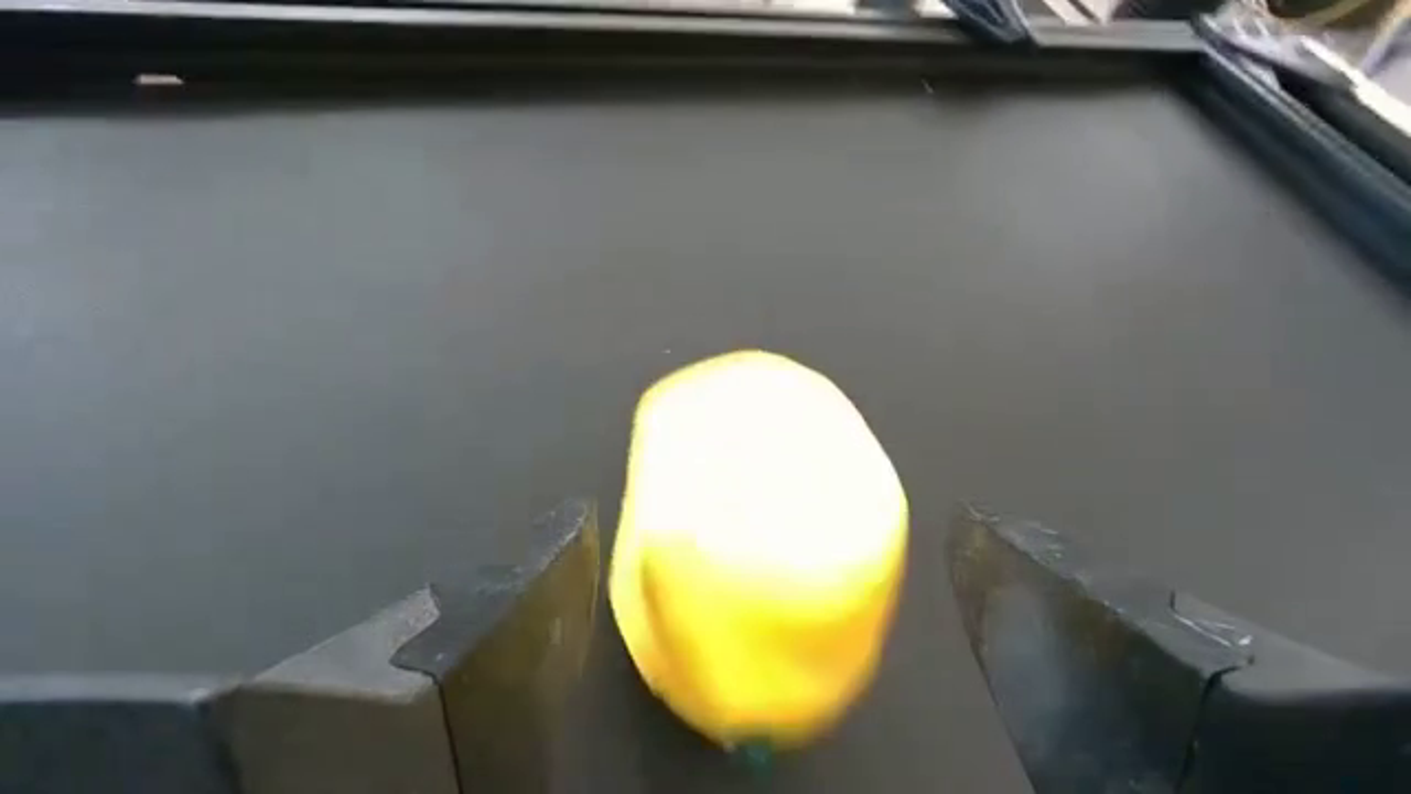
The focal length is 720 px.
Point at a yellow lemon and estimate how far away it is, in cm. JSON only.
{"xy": [761, 530], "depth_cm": 10.6}
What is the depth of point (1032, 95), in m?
0.332
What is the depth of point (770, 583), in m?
0.103
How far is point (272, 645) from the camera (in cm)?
12.3
